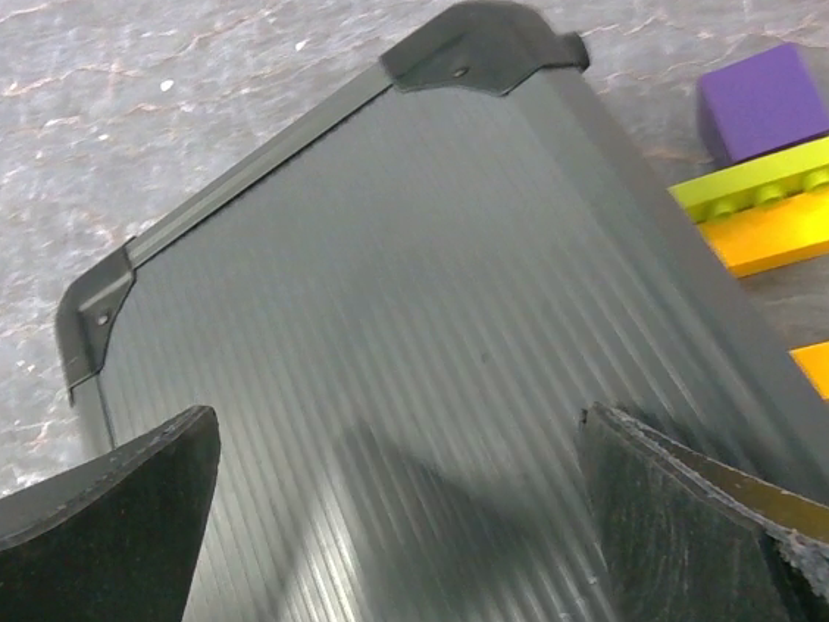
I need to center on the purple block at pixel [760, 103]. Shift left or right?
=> right
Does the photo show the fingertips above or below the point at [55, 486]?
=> above
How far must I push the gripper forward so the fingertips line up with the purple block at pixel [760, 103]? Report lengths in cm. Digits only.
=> 12.2
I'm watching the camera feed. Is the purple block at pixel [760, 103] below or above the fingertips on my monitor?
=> above
